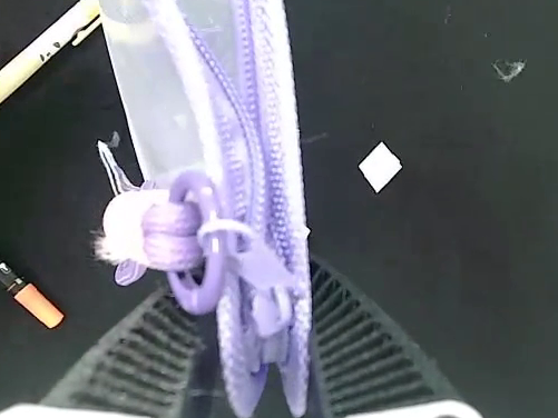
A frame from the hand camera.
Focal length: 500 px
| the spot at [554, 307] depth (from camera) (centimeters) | 34 |
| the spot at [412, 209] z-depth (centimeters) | 32 |
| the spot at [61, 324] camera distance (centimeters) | 28 |
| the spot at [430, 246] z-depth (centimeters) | 32 |
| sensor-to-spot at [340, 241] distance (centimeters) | 31 |
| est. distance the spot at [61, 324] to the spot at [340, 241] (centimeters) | 16 |
